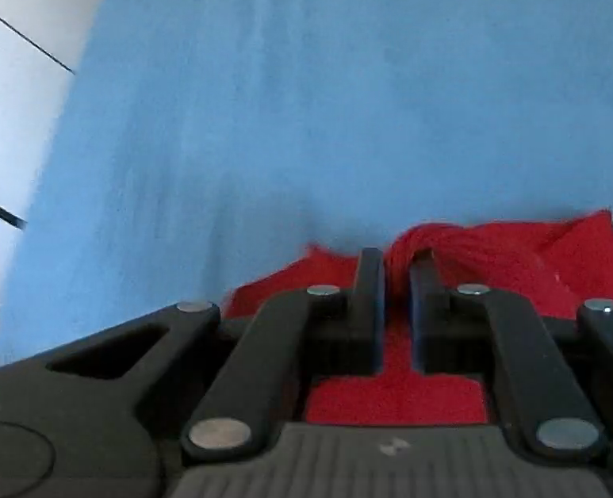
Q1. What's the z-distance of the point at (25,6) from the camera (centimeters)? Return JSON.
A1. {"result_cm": 145.4}

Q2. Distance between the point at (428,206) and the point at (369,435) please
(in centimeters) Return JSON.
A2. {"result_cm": 37.5}

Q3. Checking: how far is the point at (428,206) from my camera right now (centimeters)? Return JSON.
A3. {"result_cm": 42.6}

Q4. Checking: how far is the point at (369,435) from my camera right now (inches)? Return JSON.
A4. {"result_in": 2.5}

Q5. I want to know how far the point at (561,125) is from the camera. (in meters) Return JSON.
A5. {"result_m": 0.368}

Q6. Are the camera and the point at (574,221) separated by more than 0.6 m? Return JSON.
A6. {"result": false}

